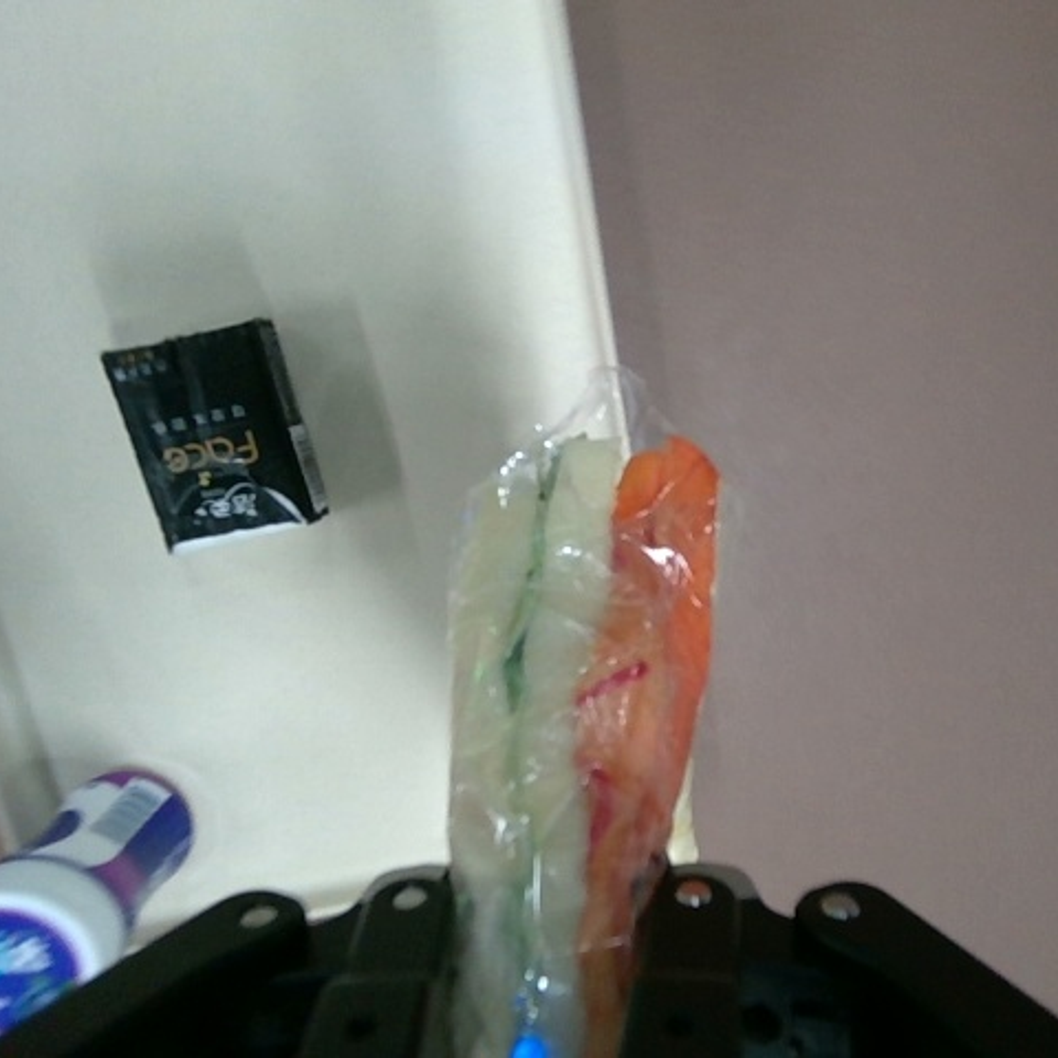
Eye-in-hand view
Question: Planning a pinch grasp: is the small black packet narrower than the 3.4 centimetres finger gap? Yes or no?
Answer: no

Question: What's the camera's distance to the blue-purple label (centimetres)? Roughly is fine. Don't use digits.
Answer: twenty-six centimetres

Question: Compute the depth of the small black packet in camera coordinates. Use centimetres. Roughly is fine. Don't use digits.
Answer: twenty-nine centimetres

